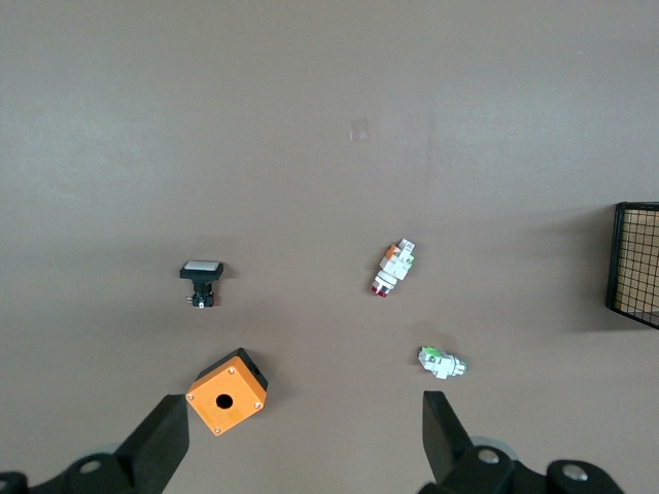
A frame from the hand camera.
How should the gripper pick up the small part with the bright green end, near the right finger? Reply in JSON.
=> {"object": "small part with green end", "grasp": "pinch across its narrow sides", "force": "light", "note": "approach from above and avoid crushing it"}
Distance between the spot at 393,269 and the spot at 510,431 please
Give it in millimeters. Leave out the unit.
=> 337
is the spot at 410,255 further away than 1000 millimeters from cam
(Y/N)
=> N
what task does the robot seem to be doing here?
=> probably picking up or sorting small parts
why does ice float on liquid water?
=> Ice is less dense than liquid water because its molecules sit in a more open crystal structure.
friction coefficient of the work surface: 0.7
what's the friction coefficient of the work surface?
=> The work surface's friction coefficient is 0.7.
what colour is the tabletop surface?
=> greyish beige
